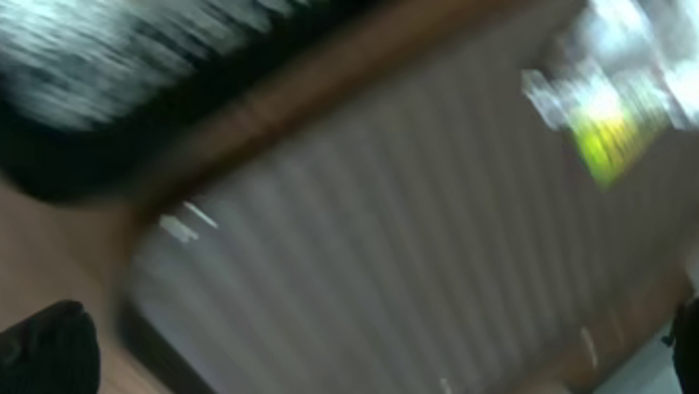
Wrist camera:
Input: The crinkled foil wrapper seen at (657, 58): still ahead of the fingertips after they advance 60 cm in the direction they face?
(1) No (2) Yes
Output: (1)
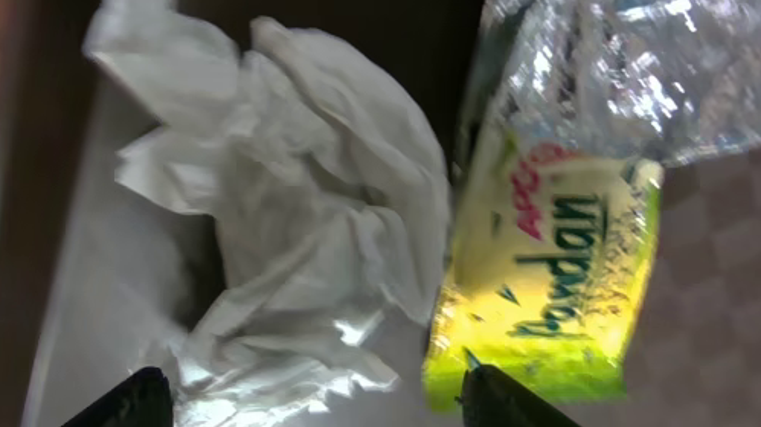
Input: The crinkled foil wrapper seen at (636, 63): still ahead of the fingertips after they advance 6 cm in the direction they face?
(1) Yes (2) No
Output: (2)
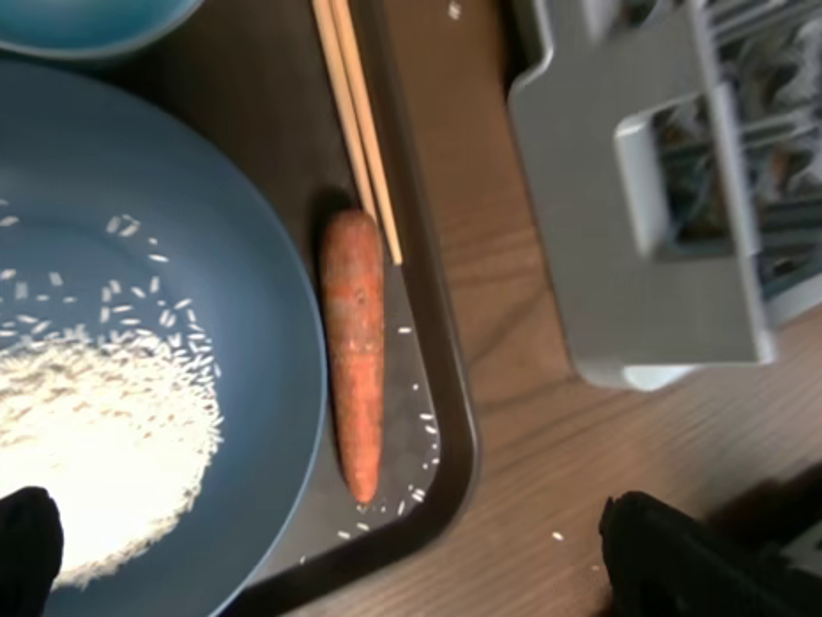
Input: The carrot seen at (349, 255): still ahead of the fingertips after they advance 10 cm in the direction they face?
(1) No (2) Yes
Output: (2)
